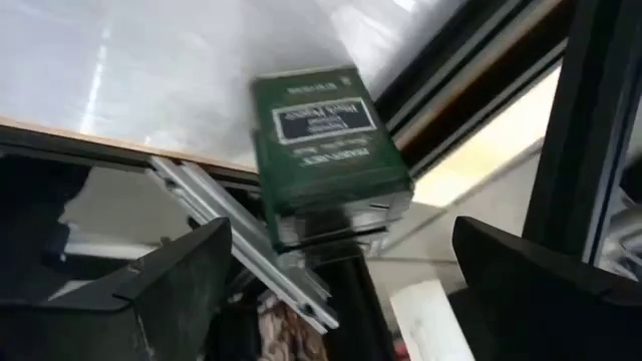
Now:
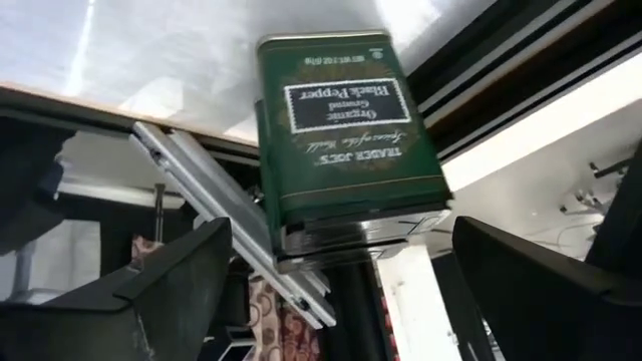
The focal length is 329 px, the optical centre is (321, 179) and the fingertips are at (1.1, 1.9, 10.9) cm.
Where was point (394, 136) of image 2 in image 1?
[362, 140]
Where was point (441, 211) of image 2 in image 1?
[405, 193]
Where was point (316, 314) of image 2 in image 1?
[320, 318]
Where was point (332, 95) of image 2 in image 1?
[310, 113]
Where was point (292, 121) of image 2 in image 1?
[279, 135]
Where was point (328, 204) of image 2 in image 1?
[313, 193]
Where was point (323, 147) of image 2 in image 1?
[306, 152]
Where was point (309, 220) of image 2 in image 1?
[298, 205]
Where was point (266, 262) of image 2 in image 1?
[268, 270]
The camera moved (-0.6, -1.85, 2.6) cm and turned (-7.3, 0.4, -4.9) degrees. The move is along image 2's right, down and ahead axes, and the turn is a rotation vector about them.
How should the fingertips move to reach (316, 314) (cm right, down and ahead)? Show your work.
In image 1: (320, 318)
Lens distortion: small
Corrected for the turn = (320, 318) rotated by (7.3, -0.4, 4.9) degrees = (308, 270)
Disparity in y = 270 - 314 = -44 px
Pixels from centre = 270 - 179 = 91 px
Depth = (focal length × move down - pixels from centre × move ahead) / disparity = (329 × (-1.85) - 91 × 2.6) / (-44) = (-608.65 - 236.6) / (-44) = -845.25 / (-44) = 19.2 cm
Right of the camera = (x - centre x) × depth / focal length = (316 - 321) × 19.2 / 329 = -0.3 cm
Down from the camera = (y - centre y) × depth / focal length = (314 - 179) × 19.2 / 329 = 7.9 cm
From the fingertips = (right, down, depth) - fingertips = (-0.3, 7.9, 19.2) - (1.1, 1.9, 10.9) = (-1.4, 6.0, 8.3) cm
If I closed now, would that point be between the fingertips? no
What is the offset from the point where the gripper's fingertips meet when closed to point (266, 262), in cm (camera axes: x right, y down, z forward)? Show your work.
In image 1: (268, 270)
Lens distortion: small
Corrected for the turn = (268, 270) rotated by (7.3, -0.4, 4.9) degrees = (261, 222)
Disparity in y = 222 - 262 = -40 px
Pixels from centre = 222 - 179 = 43 px
Depth = (focal length × move down - pixels from centre × move ahead) / disparity = (329 × (-1.85) - 43 × 2.6) / (-40) = (-608.65 - 111.8) / (-40) = -720.45 / (-40) = 18.0 cm
Right of the camera = (x - centre x) × depth / focal length = (266 - 321) × 18.0 / 329 = -3.0 cm
Down from the camera = (y - centre y) × depth / focal length = (262 - 179) × 18.0 / 329 = 4.5 cm
From the fingertips = (right, down, depth) - fingertips = (-3.0, 4.5, 18.0) - (1.1, 1.9, 10.9) = (-4.1, 2.6, 7.1) cm
If I closed now, would that point be between the fingertips? no
